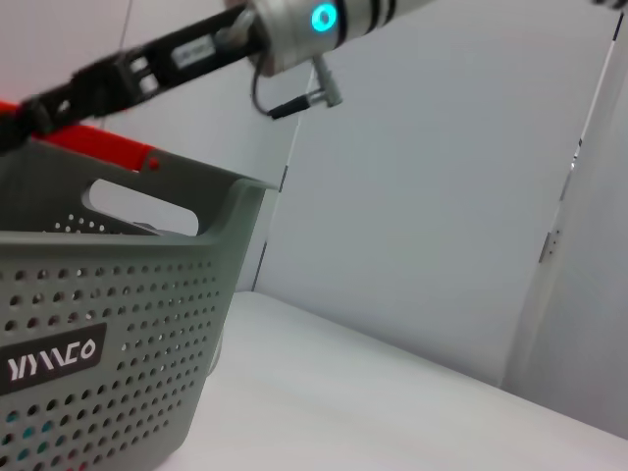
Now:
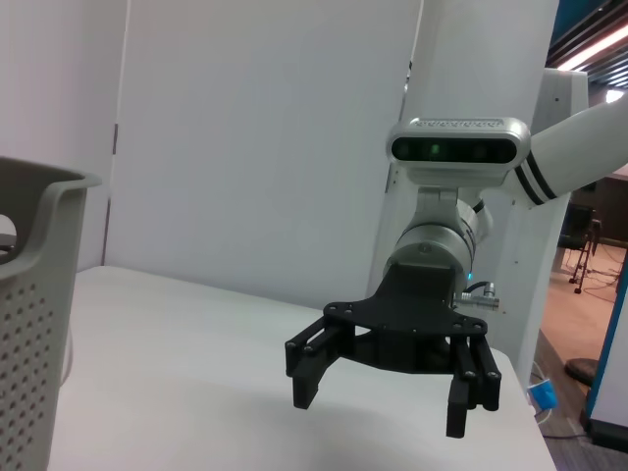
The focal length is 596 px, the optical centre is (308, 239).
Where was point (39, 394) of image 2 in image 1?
[194, 364]
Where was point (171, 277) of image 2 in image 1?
[311, 313]
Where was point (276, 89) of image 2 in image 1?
[439, 148]
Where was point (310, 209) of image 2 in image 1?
[456, 267]
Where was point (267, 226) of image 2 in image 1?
[410, 278]
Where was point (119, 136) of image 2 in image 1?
[287, 177]
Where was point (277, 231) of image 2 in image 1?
[419, 284]
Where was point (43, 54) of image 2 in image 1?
[239, 95]
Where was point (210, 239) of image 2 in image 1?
[353, 283]
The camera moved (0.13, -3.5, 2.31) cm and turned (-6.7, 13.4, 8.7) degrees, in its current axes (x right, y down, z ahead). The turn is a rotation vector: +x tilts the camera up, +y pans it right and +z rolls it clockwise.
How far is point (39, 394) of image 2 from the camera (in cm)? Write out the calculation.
Same point in image 1: (194, 364)
Lens distortion: small
Without the rotation = (194, 364) rotated by (6.7, -13.4, -8.7) degrees = (61, 326)
Disparity in y = 326 - 394 = -68 px
Pixels from centre = 326 - 239 = 87 px
Depth = (focal length * move down - pixels from centre * move ahead) / disparity = (596 * (-3.5) - 87 * 2.31) / (-68) = (-2086 - 200.97) / (-68) = -2286.97 / (-68) = 33.6 cm
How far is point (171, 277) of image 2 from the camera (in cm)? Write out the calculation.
Same point in image 1: (311, 313)
Lens distortion: small
Without the rotation = (311, 313) rotated by (6.7, -13.4, -8.7) degrees = (176, 253)
Disparity in y = 253 - 277 = -24 px
Pixels from centre = 253 - 239 = 14 px
Depth = (focal length * move down - pixels from centre * move ahead) / disparity = (596 * (-3.5) - 14 * 2.31) / (-24) = (-2086 - 32.34) / (-24) = -2118.34 / (-24) = 88.3 cm
